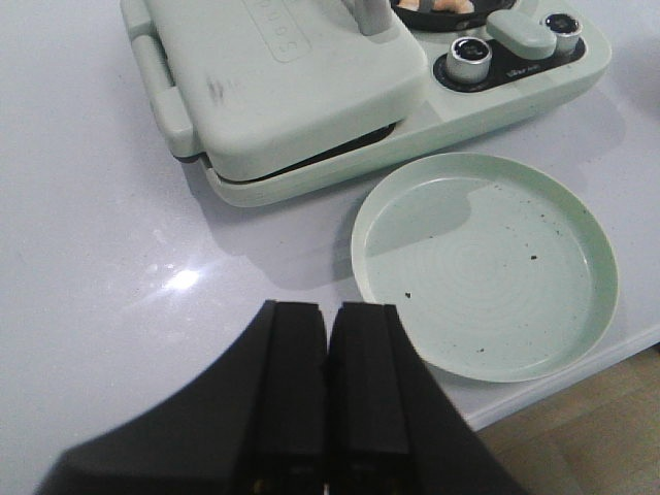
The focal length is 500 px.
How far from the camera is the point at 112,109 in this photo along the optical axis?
1.557 feet

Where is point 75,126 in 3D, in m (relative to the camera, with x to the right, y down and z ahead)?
(-0.232, -0.089, 0.463)

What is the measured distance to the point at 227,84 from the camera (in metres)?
0.343

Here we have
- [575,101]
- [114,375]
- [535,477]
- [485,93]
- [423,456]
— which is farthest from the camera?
[535,477]

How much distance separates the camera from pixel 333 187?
422 mm

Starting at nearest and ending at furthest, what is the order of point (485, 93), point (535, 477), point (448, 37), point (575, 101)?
point (485, 93) → point (448, 37) → point (575, 101) → point (535, 477)

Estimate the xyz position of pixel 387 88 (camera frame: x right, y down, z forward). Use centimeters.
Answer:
(3.7, -9.0, 33.4)

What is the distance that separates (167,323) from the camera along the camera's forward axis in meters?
0.357

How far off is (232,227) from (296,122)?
0.116 m

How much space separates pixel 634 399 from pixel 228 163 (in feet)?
3.559

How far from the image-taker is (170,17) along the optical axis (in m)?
0.386

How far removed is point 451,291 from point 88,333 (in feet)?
0.840

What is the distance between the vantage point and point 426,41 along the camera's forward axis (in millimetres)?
431

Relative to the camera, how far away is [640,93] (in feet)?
1.570

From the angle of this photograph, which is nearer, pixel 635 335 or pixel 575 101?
pixel 635 335

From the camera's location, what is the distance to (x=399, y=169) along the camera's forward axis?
398 mm

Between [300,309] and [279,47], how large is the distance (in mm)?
283

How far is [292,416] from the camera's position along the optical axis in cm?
7.9

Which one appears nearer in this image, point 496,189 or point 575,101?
point 496,189

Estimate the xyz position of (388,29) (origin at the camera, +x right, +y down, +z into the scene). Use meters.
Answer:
(0.040, -0.135, 0.352)

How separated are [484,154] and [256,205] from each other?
204mm

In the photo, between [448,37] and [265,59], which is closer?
[265,59]

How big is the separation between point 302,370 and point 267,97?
270 mm
